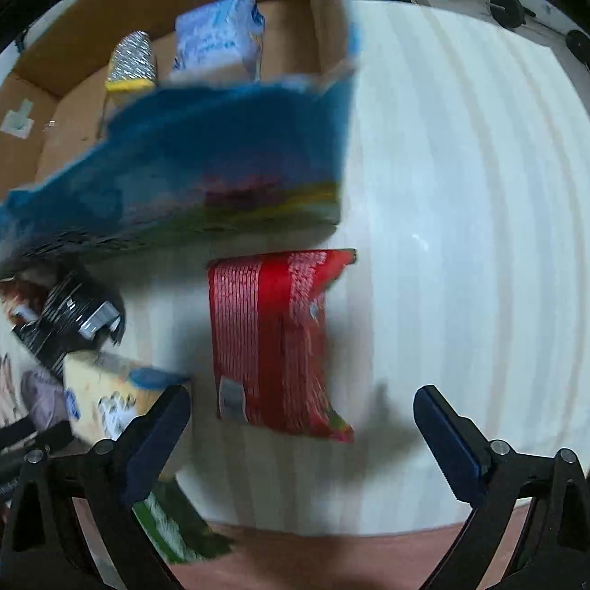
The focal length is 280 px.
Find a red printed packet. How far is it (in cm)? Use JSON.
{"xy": [266, 300], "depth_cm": 13.2}
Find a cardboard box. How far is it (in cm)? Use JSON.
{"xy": [263, 170], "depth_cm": 6.6}
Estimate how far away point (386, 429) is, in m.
0.155
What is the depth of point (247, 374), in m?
0.138
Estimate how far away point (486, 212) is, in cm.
13.8
